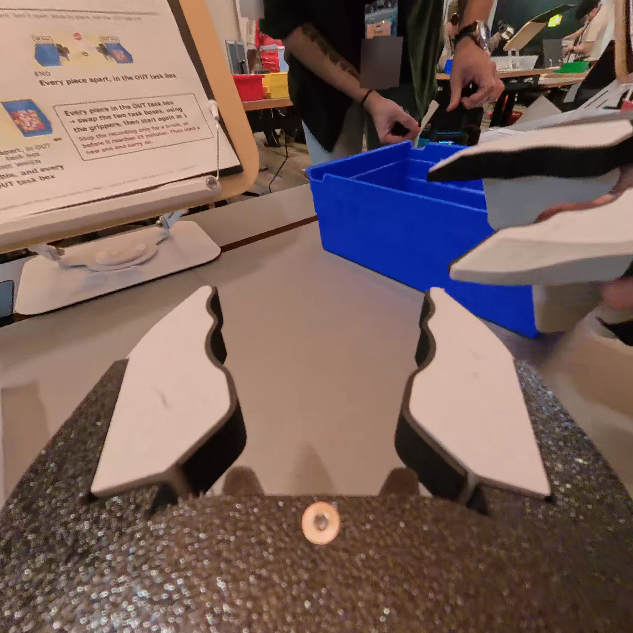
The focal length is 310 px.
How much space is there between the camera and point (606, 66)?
1.551 meters

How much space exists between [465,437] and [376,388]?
0.566ft

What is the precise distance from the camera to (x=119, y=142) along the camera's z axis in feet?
0.948

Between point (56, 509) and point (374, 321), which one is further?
point (374, 321)

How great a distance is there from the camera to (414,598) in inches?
1.65

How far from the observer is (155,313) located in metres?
0.324

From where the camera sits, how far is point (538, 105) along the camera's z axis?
2.146 metres

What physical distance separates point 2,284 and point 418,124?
961mm

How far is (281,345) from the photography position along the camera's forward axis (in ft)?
0.908

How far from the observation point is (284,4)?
654 mm

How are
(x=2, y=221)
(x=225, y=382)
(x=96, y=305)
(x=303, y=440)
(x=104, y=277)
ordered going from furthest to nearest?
(x=104, y=277) → (x=96, y=305) → (x=2, y=221) → (x=303, y=440) → (x=225, y=382)

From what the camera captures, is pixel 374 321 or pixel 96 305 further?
pixel 96 305

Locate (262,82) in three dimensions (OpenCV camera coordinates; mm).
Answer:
(-272, -1200, 1571)

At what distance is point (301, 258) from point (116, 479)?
0.358 m

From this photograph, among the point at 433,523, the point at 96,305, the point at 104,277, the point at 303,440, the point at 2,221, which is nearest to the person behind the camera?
the point at 433,523

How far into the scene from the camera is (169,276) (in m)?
0.382

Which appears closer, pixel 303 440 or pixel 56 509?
pixel 56 509

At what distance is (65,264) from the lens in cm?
39.8

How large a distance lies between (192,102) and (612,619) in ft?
1.390

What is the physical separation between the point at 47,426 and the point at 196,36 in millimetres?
392

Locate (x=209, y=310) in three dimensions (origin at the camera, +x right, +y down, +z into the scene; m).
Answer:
(-0.037, -0.002, 0.107)

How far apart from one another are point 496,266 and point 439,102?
175.6 centimetres

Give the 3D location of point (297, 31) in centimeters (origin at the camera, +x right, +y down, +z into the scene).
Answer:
(-4.2, -64.7, 69.2)
